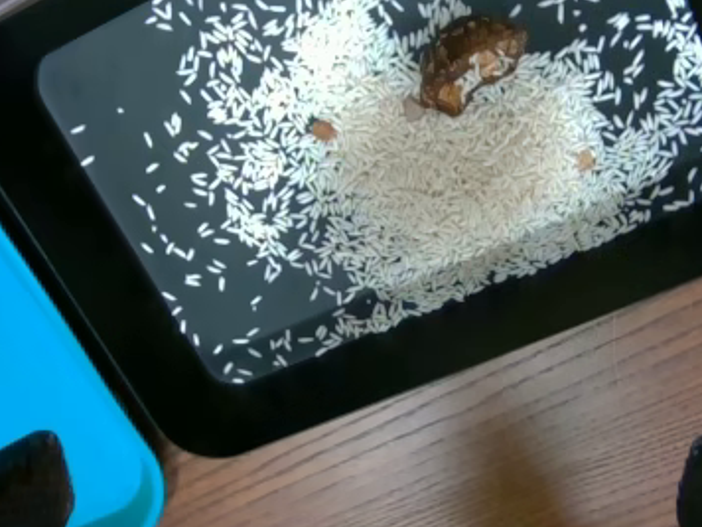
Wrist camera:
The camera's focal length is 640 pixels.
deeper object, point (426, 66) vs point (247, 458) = Point (247, 458).
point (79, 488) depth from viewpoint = 13.1 inches.
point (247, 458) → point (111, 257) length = 4.8 inches.
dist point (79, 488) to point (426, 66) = 10.6 inches.
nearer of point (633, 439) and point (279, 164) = Point (279, 164).
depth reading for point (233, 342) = 11.8 inches.
